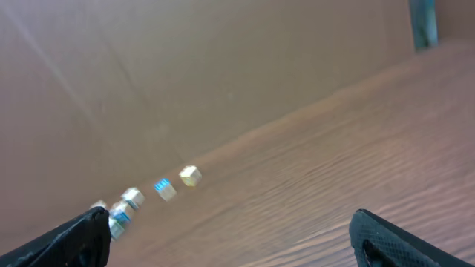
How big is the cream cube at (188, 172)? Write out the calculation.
Actual span ~ 4.5 cm
Edges: (183, 168), (198, 182)
Span in the image = sqrt((198 - 183)**2 + (182 - 168)**2) = 21 px
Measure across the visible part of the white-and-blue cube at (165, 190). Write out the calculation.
Actual span ~ 4.4 cm
Edges: (160, 181), (171, 198)
Span in the image = sqrt((171 - 160)**2 + (198 - 181)**2) = 20 px
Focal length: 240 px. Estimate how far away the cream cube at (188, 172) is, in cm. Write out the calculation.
Distance = focal length * actual span / span in the image = 240 * 4.5 / 21 = 51.4 cm
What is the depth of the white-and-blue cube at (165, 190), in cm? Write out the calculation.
Distance = focal length * actual span / span in the image = 240 * 4.4 / 20 = 52.8 cm
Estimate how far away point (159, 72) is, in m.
0.569
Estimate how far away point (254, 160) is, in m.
0.502
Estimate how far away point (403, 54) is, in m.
0.598
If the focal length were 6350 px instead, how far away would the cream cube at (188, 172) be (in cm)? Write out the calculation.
Distance = focal length * actual span / span in the image = 6350 * 4.5 / 21 = 1360.7 cm
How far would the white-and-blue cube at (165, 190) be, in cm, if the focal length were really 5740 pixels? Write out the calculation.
Distance = focal length * actual span / span in the image = 5740 * 4.4 / 20 = 1262.8 cm
